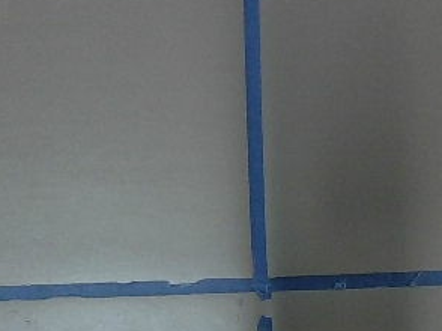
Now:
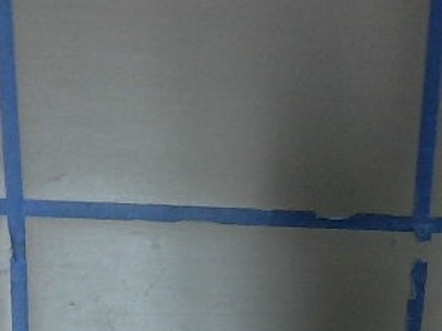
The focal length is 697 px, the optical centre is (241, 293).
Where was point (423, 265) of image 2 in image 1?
[267, 320]
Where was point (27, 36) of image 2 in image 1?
out of view
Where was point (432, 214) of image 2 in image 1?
[270, 275]
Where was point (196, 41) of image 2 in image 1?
[49, 147]
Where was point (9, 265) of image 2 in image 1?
out of view
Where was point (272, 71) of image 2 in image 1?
[116, 166]
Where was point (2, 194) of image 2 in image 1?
out of view
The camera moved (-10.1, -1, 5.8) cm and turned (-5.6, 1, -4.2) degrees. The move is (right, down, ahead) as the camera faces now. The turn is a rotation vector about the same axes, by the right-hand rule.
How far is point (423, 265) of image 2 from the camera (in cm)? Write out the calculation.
In image 1: (267, 320)
Lens distortion: small
Corrected for the turn = (267, 320) rotated by (5.6, -1, 4.2) degrees = (255, 253)
Parallax in x = 255 − 423 = -168 px
Pixels from centre = 255 − 241 = 14 px
Depth = (focal length × move right − pixels from centre × move ahead) / parallax = (697 × (-10.1) − 14 × 5.8) / (-168) = (-7039.7 − 81.2) / (-168) = -7120.9 / (-168) = 42.4 cm
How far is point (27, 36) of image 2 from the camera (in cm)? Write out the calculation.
In image 1: out of view, so can't triangulate
Depth by eye ≈ 38.8 cm
